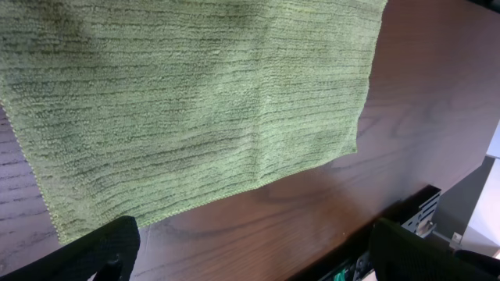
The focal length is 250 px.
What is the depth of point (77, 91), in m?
0.141
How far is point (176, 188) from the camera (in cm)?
19.7
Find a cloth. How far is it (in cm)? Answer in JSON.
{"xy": [180, 100], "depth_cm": 17.5}
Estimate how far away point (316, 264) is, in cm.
37.3
